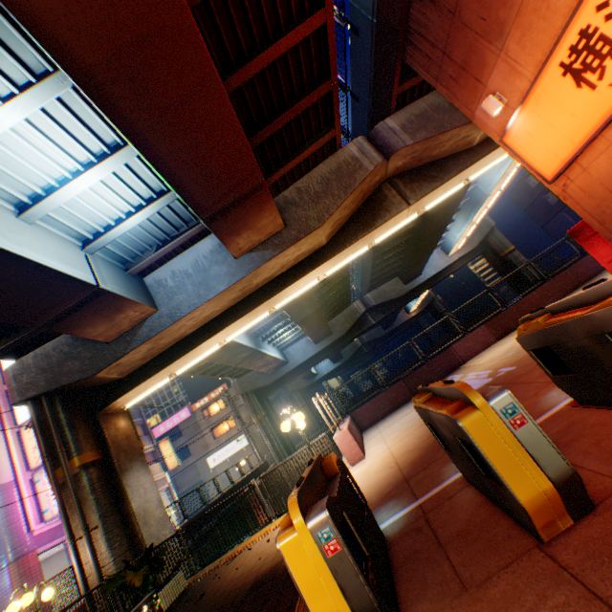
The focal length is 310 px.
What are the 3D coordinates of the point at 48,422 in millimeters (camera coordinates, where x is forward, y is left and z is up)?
(10961, 9231, -4162)

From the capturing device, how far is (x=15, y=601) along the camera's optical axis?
847cm

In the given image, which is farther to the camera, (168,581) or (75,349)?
(75,349)

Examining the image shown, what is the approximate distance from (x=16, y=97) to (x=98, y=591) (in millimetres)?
13109

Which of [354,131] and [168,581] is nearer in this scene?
[168,581]

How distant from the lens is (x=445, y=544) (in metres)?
2.99

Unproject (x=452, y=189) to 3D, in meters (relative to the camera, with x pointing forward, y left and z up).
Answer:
(12.89, -6.18, 4.89)

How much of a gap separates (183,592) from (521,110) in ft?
44.1

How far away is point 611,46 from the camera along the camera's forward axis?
4906 millimetres

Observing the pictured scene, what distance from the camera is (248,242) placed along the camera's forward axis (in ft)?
34.7

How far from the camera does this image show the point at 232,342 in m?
18.0

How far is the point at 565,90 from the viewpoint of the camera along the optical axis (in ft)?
19.1

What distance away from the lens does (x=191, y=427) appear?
43781 millimetres

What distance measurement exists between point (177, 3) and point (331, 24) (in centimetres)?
463

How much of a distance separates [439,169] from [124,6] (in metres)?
11.1

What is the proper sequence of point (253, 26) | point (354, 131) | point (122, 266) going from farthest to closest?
point (354, 131)
point (122, 266)
point (253, 26)

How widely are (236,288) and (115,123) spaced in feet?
20.4

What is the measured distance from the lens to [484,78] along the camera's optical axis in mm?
7312

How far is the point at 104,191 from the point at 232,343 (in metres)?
11.4

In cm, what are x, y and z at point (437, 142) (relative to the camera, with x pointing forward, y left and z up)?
(1127, -484, 600)

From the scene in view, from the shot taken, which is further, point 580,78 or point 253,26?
point 253,26

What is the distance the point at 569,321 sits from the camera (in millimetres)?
3219

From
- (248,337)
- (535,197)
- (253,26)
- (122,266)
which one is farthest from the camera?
(535,197)
